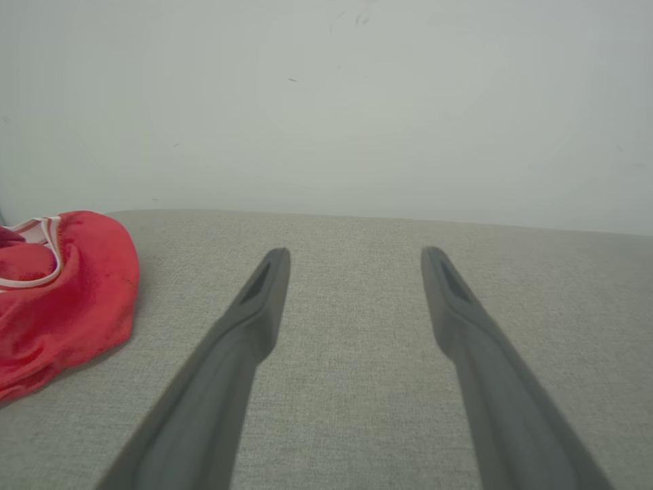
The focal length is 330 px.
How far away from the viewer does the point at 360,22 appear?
1.597ft

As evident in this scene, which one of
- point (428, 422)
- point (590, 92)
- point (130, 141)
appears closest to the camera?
point (428, 422)

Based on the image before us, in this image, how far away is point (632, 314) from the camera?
0.28 metres

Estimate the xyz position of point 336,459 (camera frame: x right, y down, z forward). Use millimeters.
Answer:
(6, 125, 196)

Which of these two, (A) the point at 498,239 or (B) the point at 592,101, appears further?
(B) the point at 592,101

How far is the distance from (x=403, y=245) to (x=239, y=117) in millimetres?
369

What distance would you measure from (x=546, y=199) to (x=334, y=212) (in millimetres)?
415

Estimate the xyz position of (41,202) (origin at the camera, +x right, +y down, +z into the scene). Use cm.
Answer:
(-55.6, -8.4, 69.3)

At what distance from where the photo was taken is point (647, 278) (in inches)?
13.25

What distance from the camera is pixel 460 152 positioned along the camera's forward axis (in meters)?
0.57

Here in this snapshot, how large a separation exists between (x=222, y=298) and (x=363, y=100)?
0.40 meters

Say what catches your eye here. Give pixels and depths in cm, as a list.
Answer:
- garment (29, 306): 23.9 cm

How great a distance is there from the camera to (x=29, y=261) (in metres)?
0.27

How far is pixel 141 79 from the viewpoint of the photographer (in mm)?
559

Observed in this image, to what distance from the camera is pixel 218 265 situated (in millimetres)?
357

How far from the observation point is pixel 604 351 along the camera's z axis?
25.1 cm

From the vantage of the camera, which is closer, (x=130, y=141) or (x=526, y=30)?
(x=526, y=30)

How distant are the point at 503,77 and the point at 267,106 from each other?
0.39 m
